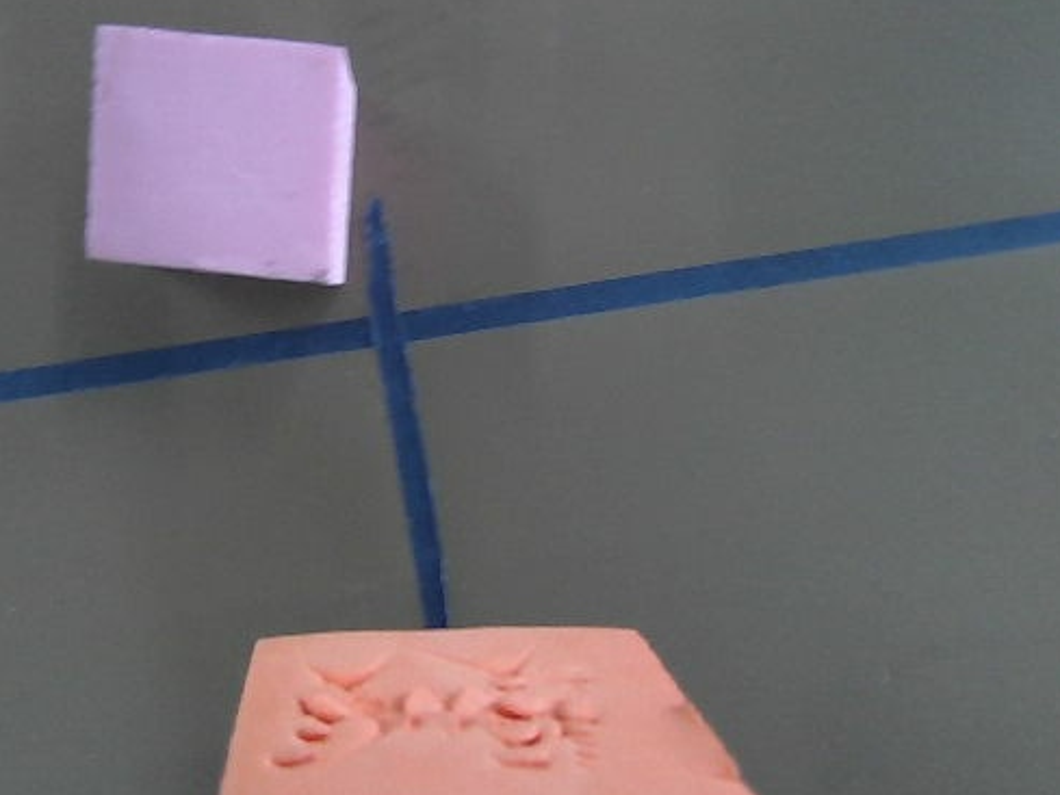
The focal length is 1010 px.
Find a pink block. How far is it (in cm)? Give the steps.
Pixel: (220, 146)
Edge pixels: (91, 143), (350, 166)
Apparent size = sqrt((350 - 91)^2 + (166 - 143)^2) = 260 px
Actual size ≈ 6.5 cm
Depth = focal length * actual size / apparent size = 1010 * 6.5 / 260 = 25.2 cm
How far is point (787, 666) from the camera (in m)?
0.321
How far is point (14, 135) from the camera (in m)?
0.311
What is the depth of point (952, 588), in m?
0.320
